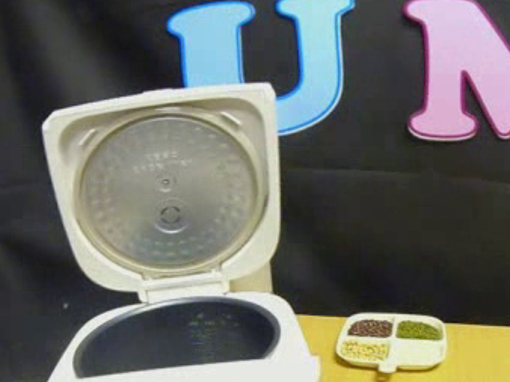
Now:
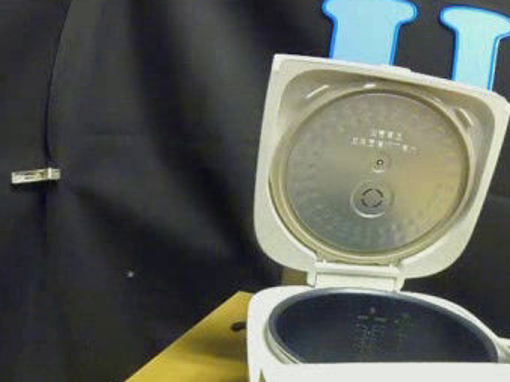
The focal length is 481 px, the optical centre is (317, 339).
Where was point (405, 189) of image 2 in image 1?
[198, 200]
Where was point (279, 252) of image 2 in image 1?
[107, 279]
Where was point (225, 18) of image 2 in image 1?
[88, 56]
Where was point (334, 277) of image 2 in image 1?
[162, 291]
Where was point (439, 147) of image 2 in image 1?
[217, 154]
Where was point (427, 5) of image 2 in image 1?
[264, 0]
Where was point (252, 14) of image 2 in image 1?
[109, 47]
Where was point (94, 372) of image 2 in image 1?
out of view
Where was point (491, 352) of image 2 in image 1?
[276, 343]
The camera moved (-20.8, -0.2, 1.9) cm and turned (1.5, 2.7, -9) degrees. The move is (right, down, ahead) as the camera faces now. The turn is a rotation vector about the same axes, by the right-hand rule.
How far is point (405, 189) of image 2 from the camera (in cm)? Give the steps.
Same point in image 1: (198, 200)
Lens distortion: too large to triangulate
Estimated depth ≈ 45.7 cm
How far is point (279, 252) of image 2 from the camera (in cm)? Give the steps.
Same point in image 1: (107, 279)
Lens distortion: too large to triangulate
Estimated depth ≈ 47.0 cm
